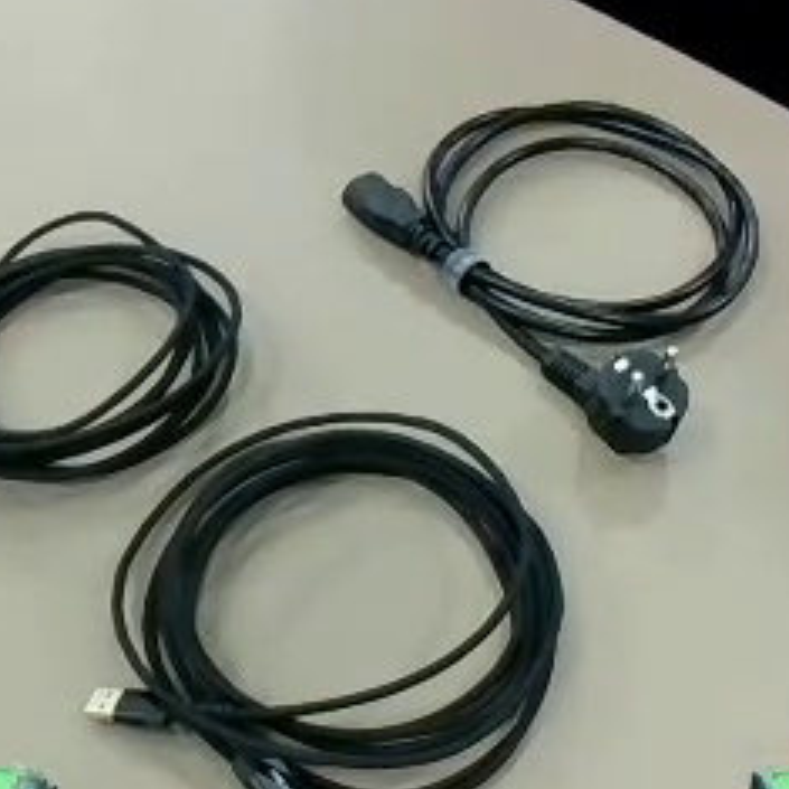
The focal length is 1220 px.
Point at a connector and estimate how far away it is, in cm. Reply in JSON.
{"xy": [636, 401], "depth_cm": 45.6}
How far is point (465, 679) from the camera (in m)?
0.438
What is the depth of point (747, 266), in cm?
52.0
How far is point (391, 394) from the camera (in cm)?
50.3
